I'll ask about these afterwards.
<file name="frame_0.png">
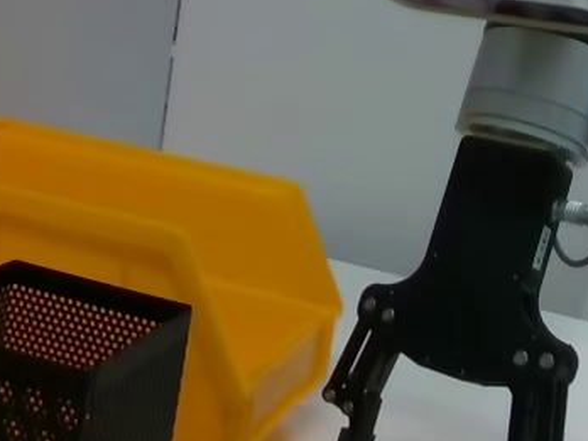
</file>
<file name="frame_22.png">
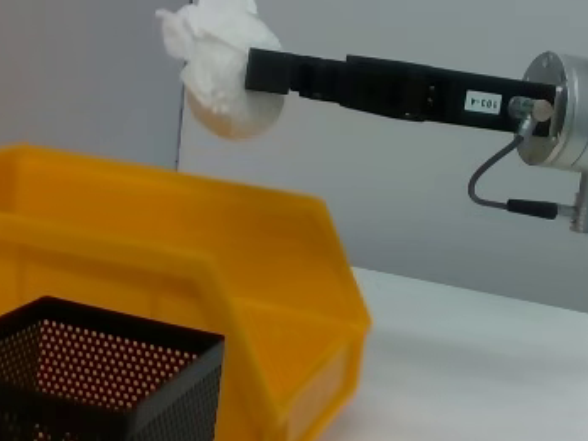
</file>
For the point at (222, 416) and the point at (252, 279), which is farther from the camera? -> the point at (252, 279)
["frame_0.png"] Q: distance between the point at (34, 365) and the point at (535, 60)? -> 19.6 centimetres
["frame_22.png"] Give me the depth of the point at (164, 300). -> 42.0 centimetres
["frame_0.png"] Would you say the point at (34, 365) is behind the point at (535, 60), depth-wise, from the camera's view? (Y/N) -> N
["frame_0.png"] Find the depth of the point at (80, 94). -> 77.5 centimetres
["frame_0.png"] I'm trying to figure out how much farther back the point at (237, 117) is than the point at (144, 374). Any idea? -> 58.5 centimetres
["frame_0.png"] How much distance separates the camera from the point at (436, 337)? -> 38.1 centimetres
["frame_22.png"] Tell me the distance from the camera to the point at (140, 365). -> 36.6 centimetres
